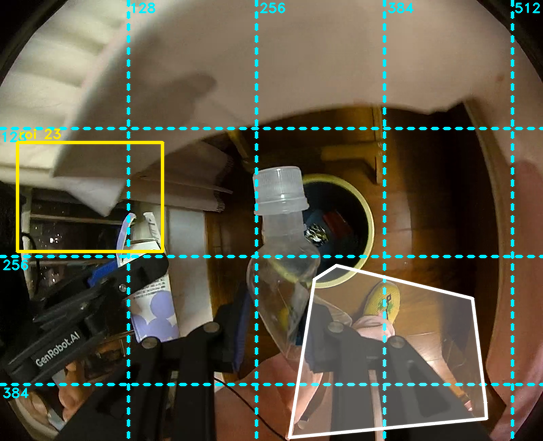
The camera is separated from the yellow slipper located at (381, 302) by 526 mm.
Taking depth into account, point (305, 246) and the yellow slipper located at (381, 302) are 557 mm apart.
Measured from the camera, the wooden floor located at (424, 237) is 526 mm away.
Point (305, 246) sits 103 mm from the camera.
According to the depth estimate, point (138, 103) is 117 mm from the camera.
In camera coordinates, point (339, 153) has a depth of 506 mm.
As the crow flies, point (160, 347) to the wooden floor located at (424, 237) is 698 mm.
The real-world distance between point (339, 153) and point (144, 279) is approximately 530 mm.
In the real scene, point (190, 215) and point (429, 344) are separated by 975 mm, point to point.
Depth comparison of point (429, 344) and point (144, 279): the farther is point (429, 344).
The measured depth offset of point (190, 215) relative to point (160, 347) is 630 mm.
